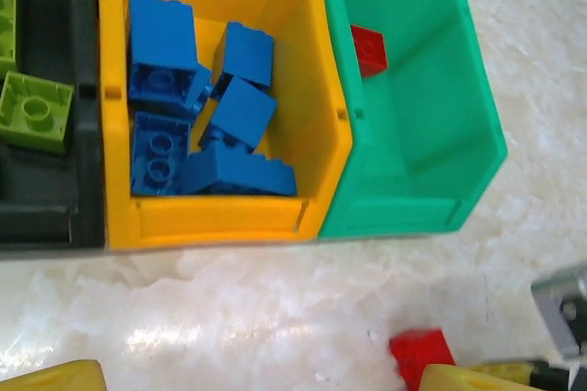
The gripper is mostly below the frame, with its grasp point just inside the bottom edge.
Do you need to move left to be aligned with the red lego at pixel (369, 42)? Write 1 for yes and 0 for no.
0
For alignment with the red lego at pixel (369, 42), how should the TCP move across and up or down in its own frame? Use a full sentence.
The alignment correction needed for the red lego at pixel (369, 42) in the tool frame is 0.083 m right and 0.076 m up.
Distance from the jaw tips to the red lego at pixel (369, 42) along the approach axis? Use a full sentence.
Counting only the direction the gripper points, the red lego at pixel (369, 42) is ahead of the jaw tips by 0.272 m.
